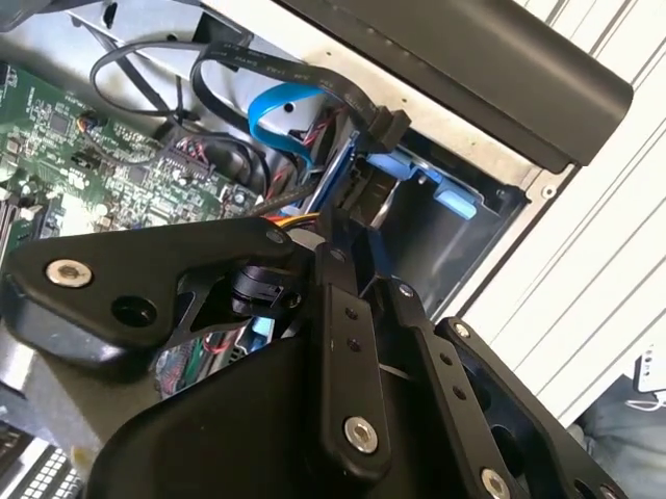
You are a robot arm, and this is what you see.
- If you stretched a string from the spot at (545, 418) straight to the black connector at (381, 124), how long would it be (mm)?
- 92 mm
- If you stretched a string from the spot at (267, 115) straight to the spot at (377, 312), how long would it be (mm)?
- 128 mm
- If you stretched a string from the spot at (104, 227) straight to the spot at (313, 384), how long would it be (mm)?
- 297 mm
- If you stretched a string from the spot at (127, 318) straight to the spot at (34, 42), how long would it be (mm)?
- 302 mm
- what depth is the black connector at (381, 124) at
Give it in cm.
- 12.8 cm
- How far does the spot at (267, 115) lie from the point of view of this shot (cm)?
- 20.4 cm
